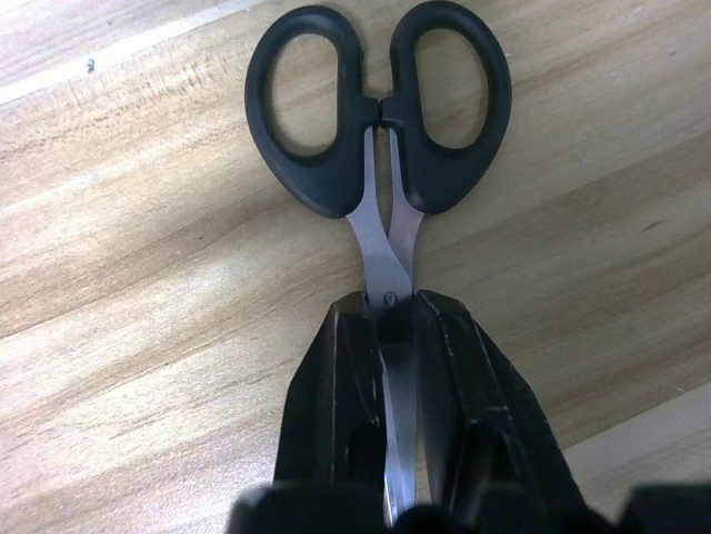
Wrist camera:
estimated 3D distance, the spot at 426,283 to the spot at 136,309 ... 74 mm
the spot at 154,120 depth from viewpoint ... 114 mm
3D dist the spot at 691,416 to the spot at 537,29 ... 109 mm
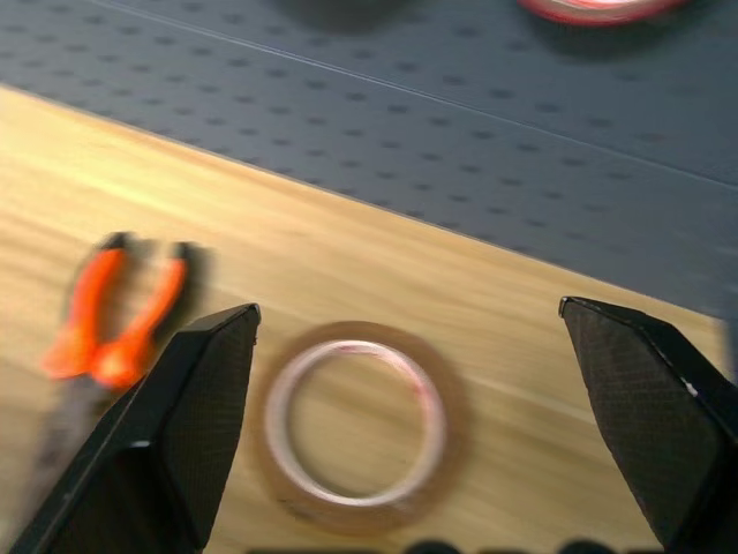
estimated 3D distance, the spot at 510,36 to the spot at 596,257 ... 155 mm
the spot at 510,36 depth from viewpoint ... 205 mm
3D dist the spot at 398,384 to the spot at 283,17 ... 203 mm
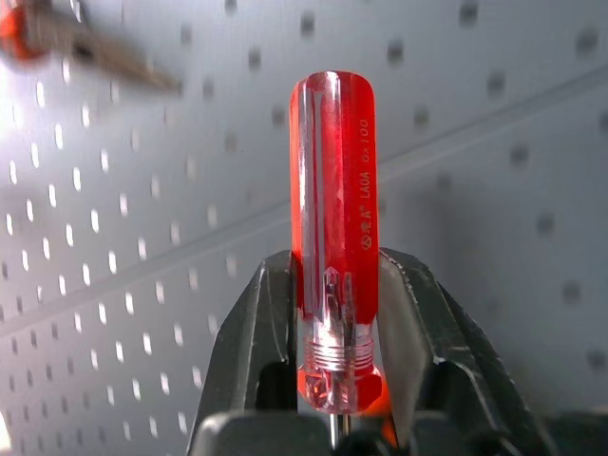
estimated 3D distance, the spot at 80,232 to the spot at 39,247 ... 38 mm
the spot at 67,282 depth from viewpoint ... 213 mm
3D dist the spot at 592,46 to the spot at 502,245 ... 65 mm
